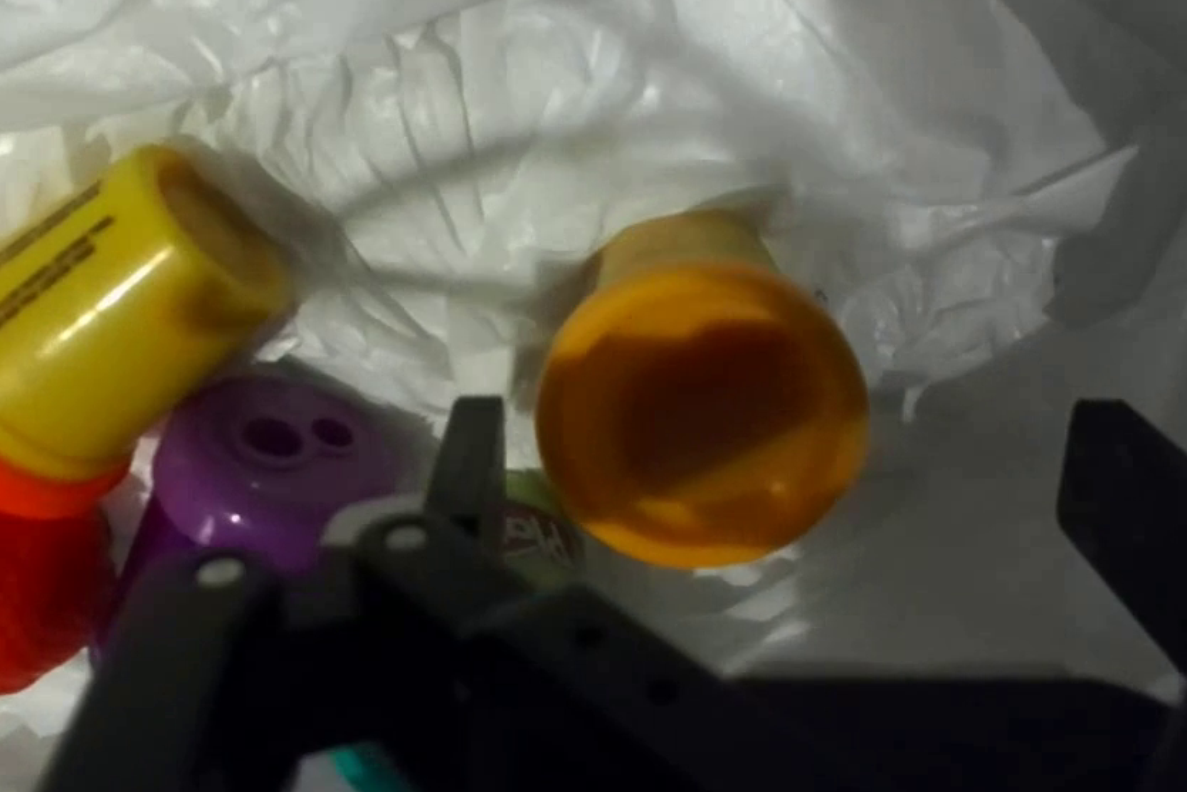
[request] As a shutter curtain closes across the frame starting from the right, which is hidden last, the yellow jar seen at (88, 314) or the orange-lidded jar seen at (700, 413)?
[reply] the yellow jar
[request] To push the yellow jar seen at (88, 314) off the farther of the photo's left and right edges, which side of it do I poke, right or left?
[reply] left
